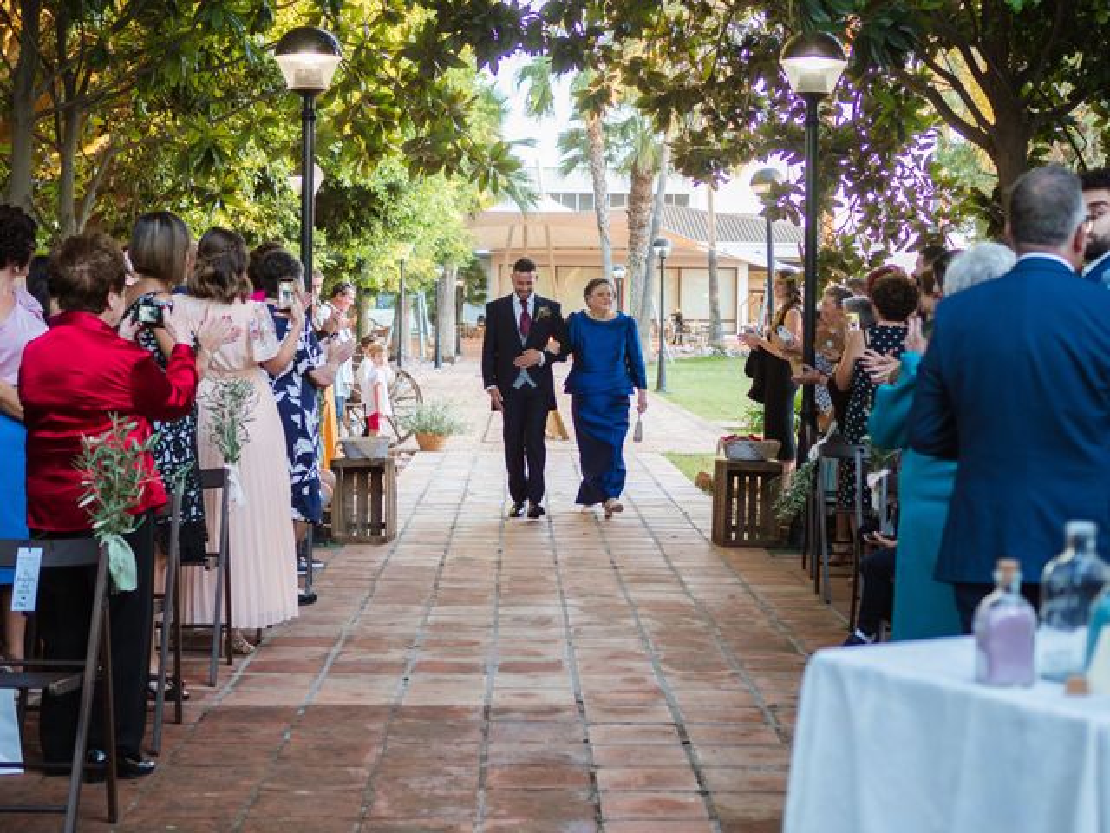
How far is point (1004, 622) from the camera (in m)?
3.37
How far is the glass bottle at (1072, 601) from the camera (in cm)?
344.1
